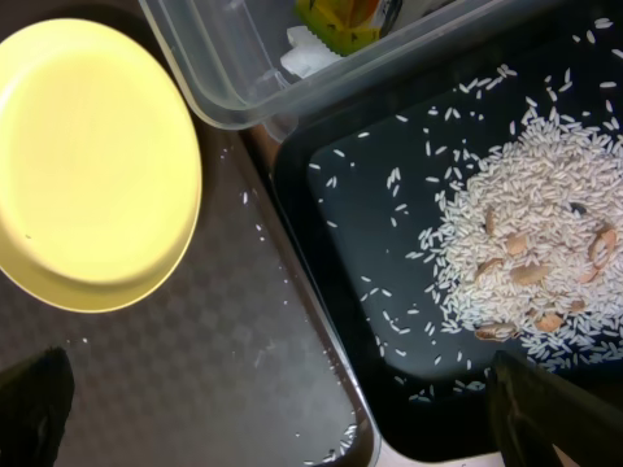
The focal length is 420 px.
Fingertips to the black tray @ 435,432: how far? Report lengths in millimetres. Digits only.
198
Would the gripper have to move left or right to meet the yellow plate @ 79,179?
left
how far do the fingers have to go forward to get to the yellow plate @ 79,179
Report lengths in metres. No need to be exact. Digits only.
0.20
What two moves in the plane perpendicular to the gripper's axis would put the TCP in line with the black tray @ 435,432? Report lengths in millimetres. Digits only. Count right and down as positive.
[95, 139]
